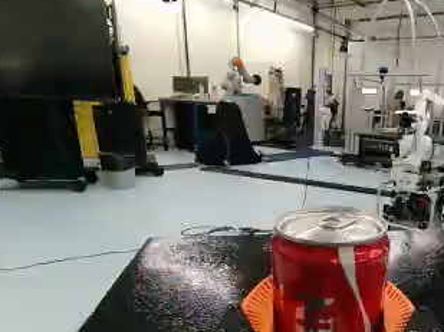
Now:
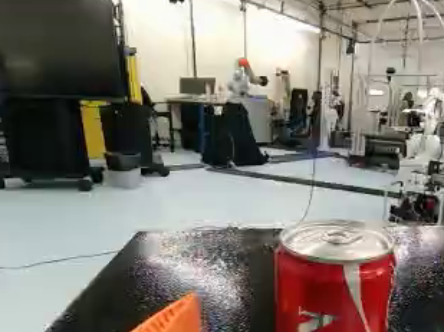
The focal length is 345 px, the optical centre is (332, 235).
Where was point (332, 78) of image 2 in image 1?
[326, 76]
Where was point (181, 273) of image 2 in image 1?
[190, 277]
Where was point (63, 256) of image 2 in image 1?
[61, 257]
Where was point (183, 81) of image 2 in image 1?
[176, 80]
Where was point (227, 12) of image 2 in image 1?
[220, 11]
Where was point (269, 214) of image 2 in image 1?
[265, 216]
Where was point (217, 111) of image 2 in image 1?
[211, 110]
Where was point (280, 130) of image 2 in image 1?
[274, 128]
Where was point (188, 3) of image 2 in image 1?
[181, 2]
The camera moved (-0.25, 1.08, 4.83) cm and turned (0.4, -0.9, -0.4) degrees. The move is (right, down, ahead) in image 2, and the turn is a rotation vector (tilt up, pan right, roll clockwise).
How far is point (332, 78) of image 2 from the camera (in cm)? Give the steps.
Match in image 1: (326, 76)
Lens distortion: small
With the camera's turn undone = (326, 76) rotated by (-0.4, 0.9, 0.4) degrees = (333, 79)
Shift in x = 333 − 332 = 1 px, too small to triangulate
Depth ≈ 825.0 cm
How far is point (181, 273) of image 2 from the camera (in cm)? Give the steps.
Match in image 1: (190, 277)
Lens distortion: small
With the camera's turn undone = (190, 277) rotated by (-0.4, 0.9, 0.4) degrees = (196, 278)
Shift in x = 196 − 181 = 15 px
Pixels from centre = 196 − 332 = -136 px
Depth = (focal length × move right − pixels from centre × move ahead) ÷ shift = (345 × (-0.25) − (-136) × 4.83) ÷ 15 = (-86.25 − (-656.88)) ÷ 15 = 570.63 ÷ 15 = 38.0 cm
